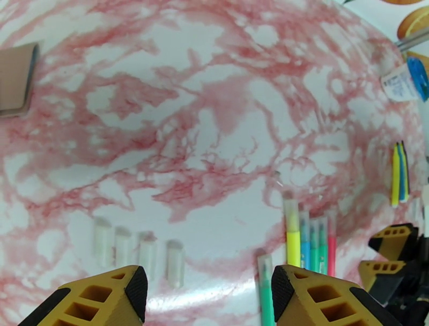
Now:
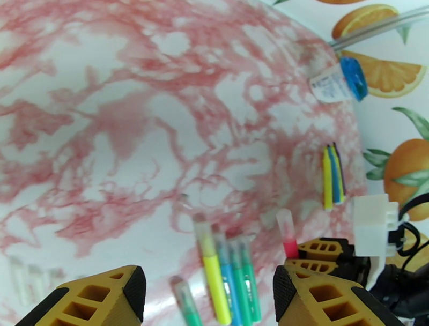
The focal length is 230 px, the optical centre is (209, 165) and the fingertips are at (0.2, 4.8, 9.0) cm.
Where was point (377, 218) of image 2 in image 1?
out of view
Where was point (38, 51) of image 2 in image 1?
[137, 31]
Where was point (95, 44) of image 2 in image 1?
[194, 30]
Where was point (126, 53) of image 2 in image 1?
[224, 40]
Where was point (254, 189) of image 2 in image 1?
[335, 175]
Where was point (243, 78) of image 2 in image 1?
[326, 72]
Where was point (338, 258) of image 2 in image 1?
[406, 242]
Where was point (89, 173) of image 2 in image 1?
[193, 144]
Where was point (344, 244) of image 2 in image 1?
[411, 227]
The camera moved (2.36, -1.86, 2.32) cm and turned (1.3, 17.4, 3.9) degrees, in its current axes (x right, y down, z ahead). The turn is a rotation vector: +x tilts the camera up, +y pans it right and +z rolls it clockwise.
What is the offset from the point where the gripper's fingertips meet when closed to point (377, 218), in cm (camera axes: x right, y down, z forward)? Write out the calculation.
In image 1: out of view, so can't triangulate
Depth by eye ≈ 13.3 cm
Right of the camera ≈ 12.9 cm
Down from the camera ≈ 4.0 cm
Offset = (right, down, depth) - fingertips = (12.9, 4.0, 13.3) - (0.2, 4.8, 9.0) = (12.7, -0.8, 4.3) cm
If I closed now, would that point be between the fingertips? no
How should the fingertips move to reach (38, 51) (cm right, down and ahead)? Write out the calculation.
In image 1: (137, 31)
Lens distortion: too large to triangulate
Depth by eye ≈ 14.7 cm
Right of the camera ≈ -16.7 cm
Down from the camera ≈ -11.2 cm
Offset = (right, down, depth) - fingertips = (-16.7, -11.2, 14.7) - (0.2, 4.8, 9.0) = (-16.9, -16.0, 5.7) cm
If I closed now, would that point be between the fingertips? no
